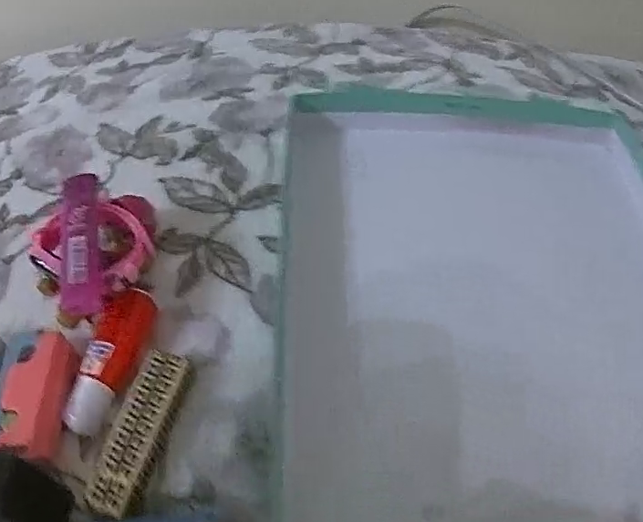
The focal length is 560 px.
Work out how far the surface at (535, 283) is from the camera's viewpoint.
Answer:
29.0 centimetres
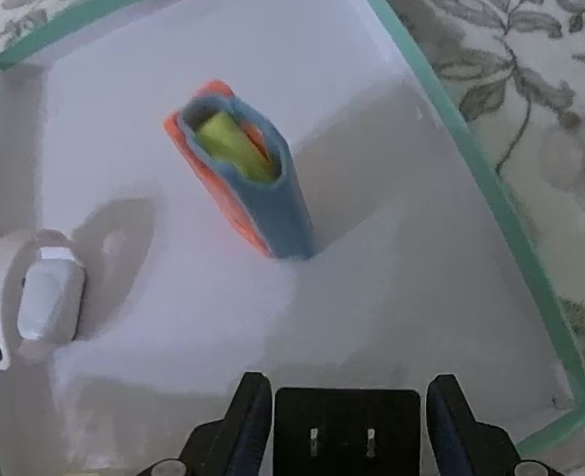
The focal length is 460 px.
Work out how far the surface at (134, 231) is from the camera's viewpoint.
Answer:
20.0 centimetres
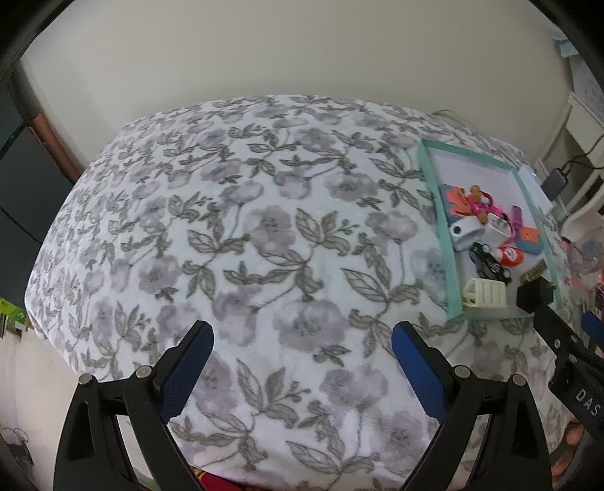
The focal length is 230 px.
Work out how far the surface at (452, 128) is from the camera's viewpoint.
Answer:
38.0 centimetres
